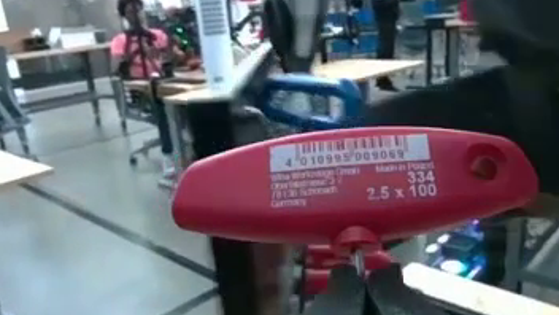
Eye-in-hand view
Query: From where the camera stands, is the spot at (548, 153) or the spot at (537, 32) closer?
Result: The spot at (537, 32).
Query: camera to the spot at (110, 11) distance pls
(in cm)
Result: 538cm.
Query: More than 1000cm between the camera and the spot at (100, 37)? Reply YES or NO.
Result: NO.
